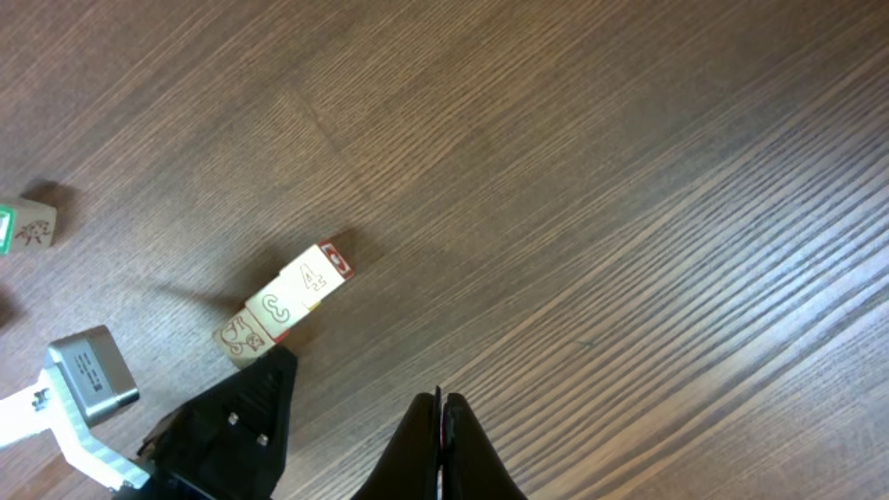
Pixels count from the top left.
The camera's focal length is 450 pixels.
Operator: Is the cube at (25, 215) left or right of the gripper, and by how much in inches?
Robot: 10.5 in left
Operator: How far does the cube at (25, 215) lie from the point of view of this shot in inches?
Robot: 11.2 in
